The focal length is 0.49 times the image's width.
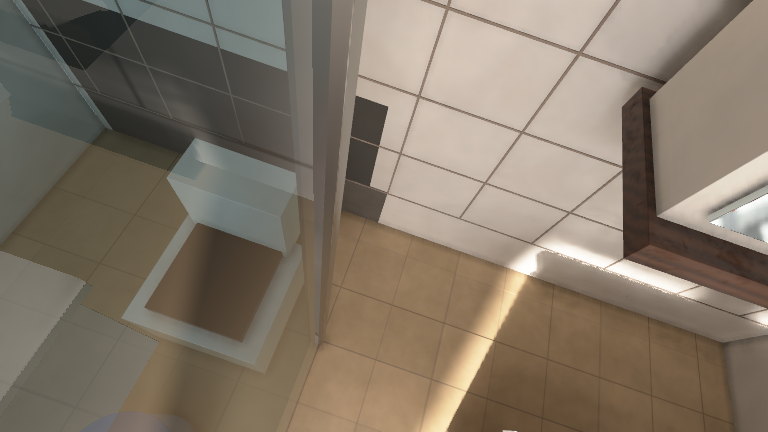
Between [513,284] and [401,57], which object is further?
[513,284]

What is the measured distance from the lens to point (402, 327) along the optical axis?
206.8cm

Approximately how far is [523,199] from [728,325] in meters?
1.502

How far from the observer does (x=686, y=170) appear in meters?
0.805

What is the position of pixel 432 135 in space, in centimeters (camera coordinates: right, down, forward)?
(19.7, -32.6, 156.4)

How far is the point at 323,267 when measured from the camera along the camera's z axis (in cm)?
95.2

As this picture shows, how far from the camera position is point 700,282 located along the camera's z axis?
34.14 inches

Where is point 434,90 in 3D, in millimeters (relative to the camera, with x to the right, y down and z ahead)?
(179, -446, 1370)

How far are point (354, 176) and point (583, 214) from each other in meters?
1.087

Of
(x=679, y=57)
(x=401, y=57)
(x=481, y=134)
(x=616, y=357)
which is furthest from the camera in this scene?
(x=616, y=357)

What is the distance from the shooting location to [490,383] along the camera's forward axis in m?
2.006

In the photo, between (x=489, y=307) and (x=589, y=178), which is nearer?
(x=589, y=178)

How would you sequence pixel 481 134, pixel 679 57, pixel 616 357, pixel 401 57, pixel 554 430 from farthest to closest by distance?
1. pixel 616 357
2. pixel 554 430
3. pixel 481 134
4. pixel 401 57
5. pixel 679 57

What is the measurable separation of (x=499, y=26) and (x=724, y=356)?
2.478m

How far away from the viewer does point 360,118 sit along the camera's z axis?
1604 mm

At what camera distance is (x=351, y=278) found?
84.55 inches

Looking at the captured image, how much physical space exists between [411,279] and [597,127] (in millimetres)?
1251

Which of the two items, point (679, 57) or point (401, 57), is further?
point (401, 57)

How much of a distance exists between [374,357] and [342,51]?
182.1 cm

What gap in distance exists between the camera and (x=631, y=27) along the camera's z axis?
1008 millimetres

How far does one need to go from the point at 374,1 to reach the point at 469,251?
1.525m

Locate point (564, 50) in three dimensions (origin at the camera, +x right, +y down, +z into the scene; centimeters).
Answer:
(52.0, -47.7, 111.1)

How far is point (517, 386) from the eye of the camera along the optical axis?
2021 millimetres
